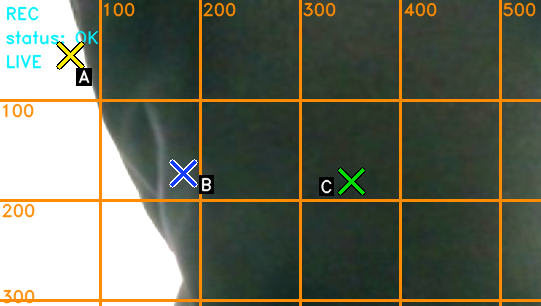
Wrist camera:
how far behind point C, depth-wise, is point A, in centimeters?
The distance from the camera to point A exceeds that to point C by 22.5 centimetres.
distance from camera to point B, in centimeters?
In camera coordinates, point B has a depth of 6.7 centimetres.
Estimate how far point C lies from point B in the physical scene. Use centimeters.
A straight line from point B to point C would be 2.5 centimetres long.
